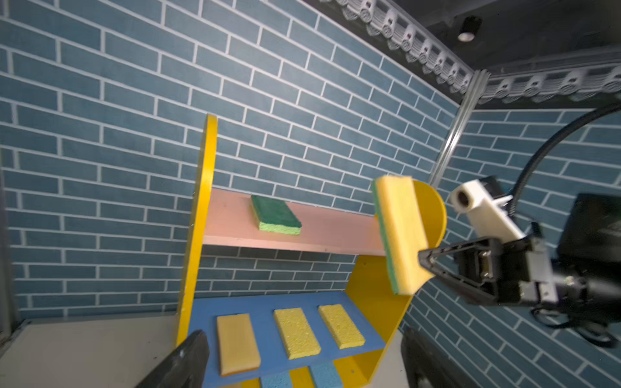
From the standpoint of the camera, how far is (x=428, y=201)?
20.55 inches

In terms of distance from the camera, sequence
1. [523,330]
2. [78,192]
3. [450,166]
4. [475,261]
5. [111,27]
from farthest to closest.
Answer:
[450,166] → [523,330] → [78,192] → [111,27] → [475,261]

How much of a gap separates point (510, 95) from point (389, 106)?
0.396 metres

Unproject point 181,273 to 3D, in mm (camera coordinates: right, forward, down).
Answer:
(-353, 638, 167)

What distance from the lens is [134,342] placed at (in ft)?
1.778

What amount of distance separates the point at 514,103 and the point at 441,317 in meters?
0.714

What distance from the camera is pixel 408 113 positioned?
2.403 feet

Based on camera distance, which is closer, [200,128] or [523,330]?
[200,128]

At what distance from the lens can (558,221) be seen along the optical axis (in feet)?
1.910

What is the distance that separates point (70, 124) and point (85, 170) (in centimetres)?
8.7

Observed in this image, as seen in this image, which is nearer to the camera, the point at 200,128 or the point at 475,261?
the point at 475,261

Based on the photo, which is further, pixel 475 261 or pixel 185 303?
pixel 185 303

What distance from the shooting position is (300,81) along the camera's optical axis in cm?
56.4

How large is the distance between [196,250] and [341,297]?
54.6cm

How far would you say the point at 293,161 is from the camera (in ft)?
2.099

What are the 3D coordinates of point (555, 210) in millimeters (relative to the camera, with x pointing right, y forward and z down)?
(686, 589, -7)

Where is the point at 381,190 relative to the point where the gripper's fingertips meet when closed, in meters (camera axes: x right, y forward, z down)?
(0.084, 0.135, -0.071)

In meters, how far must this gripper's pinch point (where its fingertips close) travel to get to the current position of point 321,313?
0.551

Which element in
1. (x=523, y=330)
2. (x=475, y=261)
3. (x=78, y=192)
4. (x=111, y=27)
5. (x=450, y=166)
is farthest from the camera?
(x=450, y=166)

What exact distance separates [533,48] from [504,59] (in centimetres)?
7.9

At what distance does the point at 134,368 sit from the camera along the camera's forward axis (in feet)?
1.613

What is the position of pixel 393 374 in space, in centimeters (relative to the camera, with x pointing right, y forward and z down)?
(29.1, 68.8, 47.9)

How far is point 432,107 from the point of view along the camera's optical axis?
2.505ft

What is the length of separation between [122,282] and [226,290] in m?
0.277

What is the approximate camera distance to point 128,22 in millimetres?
416

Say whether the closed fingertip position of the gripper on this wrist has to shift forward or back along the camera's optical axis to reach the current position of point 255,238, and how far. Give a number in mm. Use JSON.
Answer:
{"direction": "forward", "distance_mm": 213}

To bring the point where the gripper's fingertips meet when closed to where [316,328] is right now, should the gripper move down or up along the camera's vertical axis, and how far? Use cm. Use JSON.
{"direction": "down", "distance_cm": 22.7}
